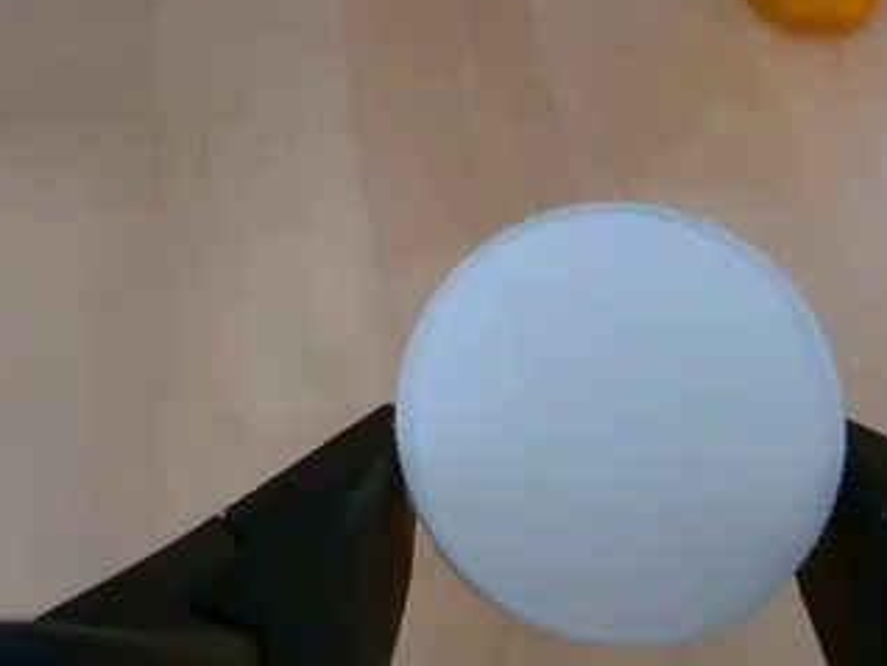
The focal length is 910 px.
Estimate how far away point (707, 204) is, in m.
0.201
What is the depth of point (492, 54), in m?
0.219
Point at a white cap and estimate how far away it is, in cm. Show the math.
Position in the image: (626, 413)
Edges: (400, 423), (843, 423)
Size in pixels = 843 - 400 = 443 px
Real size ≈ 4.4 cm
Distance from the camera = focal length × real size / size in pixels = 910 × 4.4 / 443 = 9.0 cm
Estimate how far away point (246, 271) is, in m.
0.199
